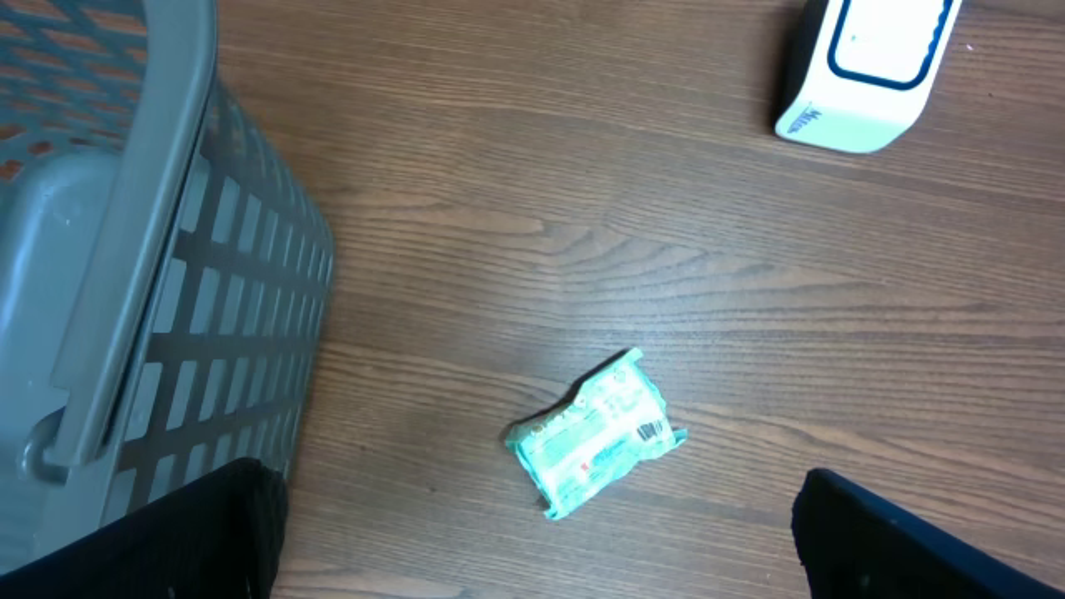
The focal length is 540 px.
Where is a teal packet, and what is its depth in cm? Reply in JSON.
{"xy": [583, 443], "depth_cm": 38.4}
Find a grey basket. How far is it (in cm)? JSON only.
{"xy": [168, 238], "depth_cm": 14.4}
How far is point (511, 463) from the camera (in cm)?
40.9
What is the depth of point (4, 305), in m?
0.38
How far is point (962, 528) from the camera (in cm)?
41.7
